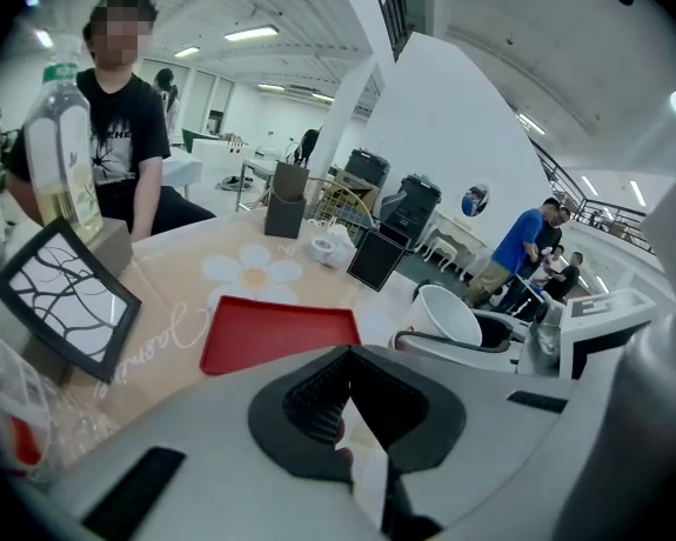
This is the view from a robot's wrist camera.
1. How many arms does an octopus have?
Eight arms.
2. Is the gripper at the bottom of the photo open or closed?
The gripper's black jaws appear to be closed, with their tips meeting.
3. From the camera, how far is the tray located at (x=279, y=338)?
Roughly 0.2 m from the viewpoint.
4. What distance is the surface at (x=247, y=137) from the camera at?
About 4.1 m.
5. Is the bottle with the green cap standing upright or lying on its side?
The bottle with the green cap is standing upright.
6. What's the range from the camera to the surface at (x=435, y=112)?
The camera is 1.9 m from the surface at (x=435, y=112).
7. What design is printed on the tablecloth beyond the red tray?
The tablecloth bears a large white flower with an orange-toned centre.
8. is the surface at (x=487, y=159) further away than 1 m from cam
Yes.
